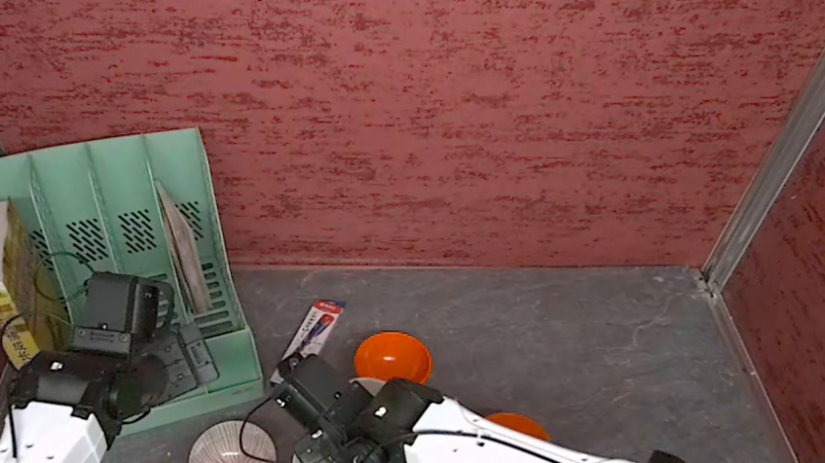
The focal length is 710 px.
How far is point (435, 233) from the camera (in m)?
1.213
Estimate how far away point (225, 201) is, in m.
1.164
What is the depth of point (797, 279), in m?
1.058
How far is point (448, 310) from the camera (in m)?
1.187
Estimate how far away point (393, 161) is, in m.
1.098
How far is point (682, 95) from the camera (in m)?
1.014
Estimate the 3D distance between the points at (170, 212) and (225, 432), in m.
0.341
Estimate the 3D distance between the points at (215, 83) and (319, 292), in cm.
38.1
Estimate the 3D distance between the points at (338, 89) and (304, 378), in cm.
52.3
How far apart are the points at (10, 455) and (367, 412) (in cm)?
28.4
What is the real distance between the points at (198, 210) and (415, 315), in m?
0.399
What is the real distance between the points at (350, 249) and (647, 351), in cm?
52.0
